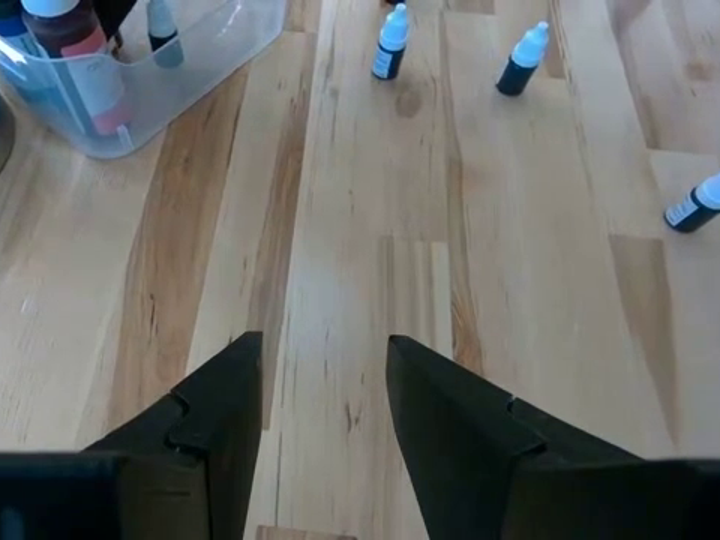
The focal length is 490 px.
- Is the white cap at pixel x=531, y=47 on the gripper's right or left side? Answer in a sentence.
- The white cap at pixel x=531, y=47 lies to the gripper's right.
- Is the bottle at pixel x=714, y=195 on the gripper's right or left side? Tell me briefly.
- The bottle at pixel x=714, y=195 lies to the gripper's right.
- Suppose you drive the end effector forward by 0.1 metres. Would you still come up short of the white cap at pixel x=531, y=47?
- Yes
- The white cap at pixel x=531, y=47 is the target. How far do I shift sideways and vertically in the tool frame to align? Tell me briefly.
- Go 5.6 inches to the right and 3.4 inches up.
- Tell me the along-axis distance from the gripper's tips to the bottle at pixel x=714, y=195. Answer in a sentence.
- Looking down the gripper's axis, the fingertips are behind the bottle at pixel x=714, y=195 by 6.5 inches.
